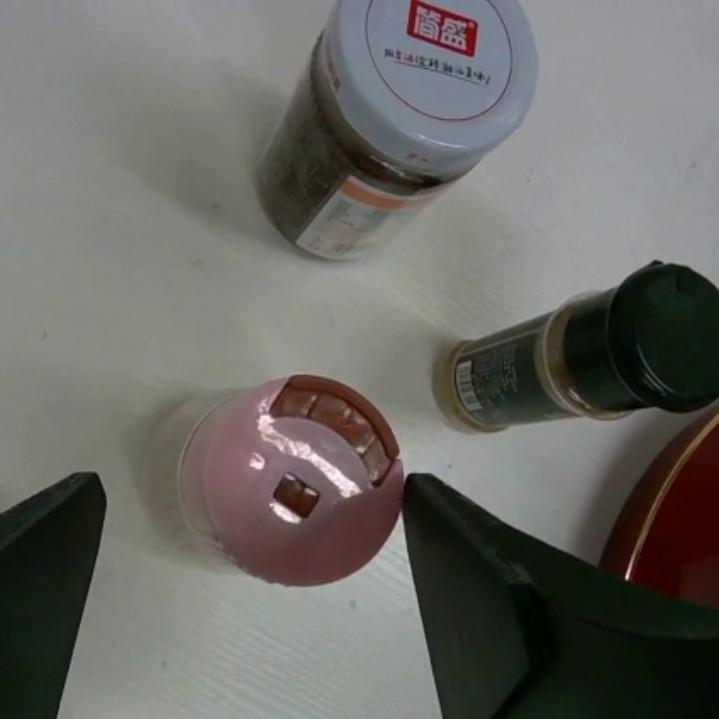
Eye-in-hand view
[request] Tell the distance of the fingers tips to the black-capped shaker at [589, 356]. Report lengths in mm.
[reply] 106 mm.
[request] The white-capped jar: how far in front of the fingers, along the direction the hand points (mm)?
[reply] 93 mm or so.
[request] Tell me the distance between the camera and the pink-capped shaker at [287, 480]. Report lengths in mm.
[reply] It's about 143 mm away.
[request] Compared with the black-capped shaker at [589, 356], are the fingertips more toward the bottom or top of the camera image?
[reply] The fingertips are nearer the bottom of the camera image than the black-capped shaker at [589, 356].
